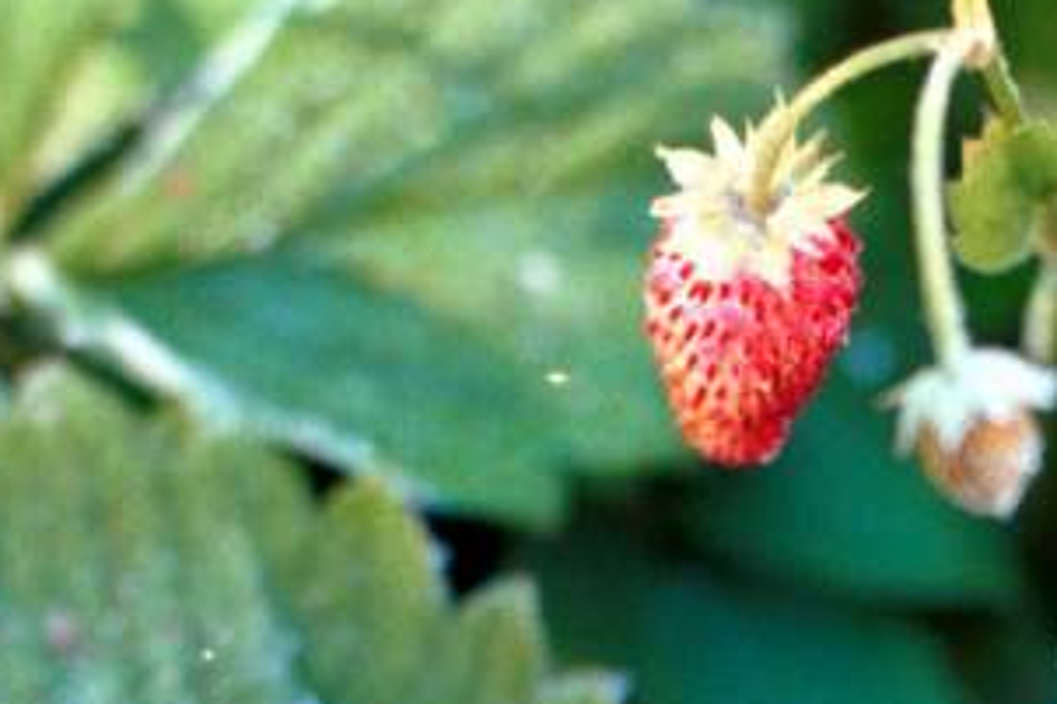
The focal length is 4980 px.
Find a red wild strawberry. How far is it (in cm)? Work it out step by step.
Location: (747, 292)
Edge pixels: (733, 464), (743, 138)
Apparent span = sqrt((743 - 733)**2 + (464 - 138)**2) = 326 px
True span ~ 1.4 cm
Depth = focal length * true span / apparent span = 4980 * 1.4 / 326 = 21.4 cm
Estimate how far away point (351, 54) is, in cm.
26.0
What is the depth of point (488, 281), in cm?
26.6
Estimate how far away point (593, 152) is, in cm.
26.8
